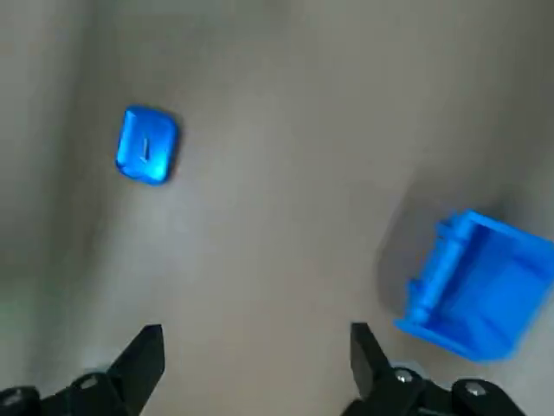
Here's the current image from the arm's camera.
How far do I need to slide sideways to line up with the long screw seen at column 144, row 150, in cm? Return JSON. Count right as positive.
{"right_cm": -19.1}
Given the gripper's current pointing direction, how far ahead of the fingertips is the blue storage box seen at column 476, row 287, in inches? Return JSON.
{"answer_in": 11.0}
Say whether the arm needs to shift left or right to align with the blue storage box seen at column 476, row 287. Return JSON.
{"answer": "right"}
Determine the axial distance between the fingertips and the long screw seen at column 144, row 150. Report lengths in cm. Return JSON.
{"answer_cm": 35.4}
